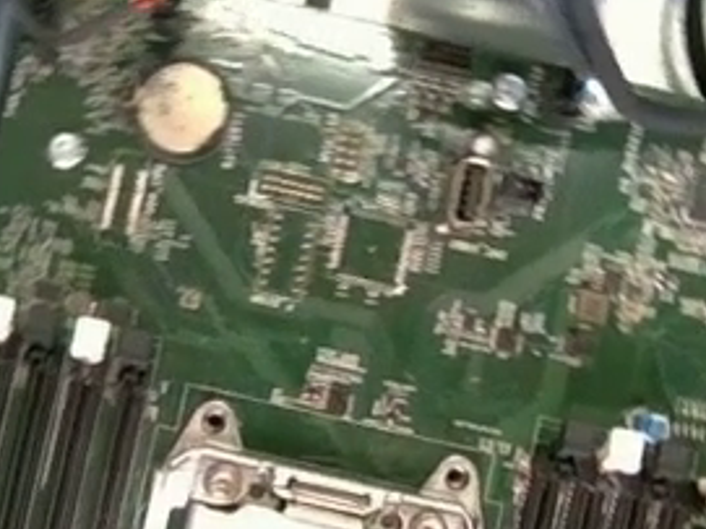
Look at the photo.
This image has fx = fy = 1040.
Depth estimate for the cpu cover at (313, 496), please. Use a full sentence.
Looking through the camera, the cpu cover at (313, 496) is about 22.4 cm away.

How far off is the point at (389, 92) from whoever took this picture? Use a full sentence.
The distance from the camera to the point at (389, 92) comes out to 24.0 cm.

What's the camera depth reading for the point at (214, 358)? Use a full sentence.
The distance from the camera to the point at (214, 358) is 23.0 cm.

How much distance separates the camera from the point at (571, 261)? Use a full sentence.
As far as I can tell, the point at (571, 261) is 24.2 cm from the camera.

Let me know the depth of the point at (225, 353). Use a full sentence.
Looking through the camera, the point at (225, 353) is about 23.0 cm away.

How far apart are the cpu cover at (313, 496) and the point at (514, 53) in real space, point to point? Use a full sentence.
The distance from the cpu cover at (313, 496) to the point at (514, 53) is 11.0 cm.

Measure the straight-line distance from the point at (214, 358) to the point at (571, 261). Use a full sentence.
The point at (214, 358) and the point at (571, 261) sit about 8.3 cm from each other.

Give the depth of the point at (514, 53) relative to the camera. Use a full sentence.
The point at (514, 53) sits 24.4 cm from the camera.

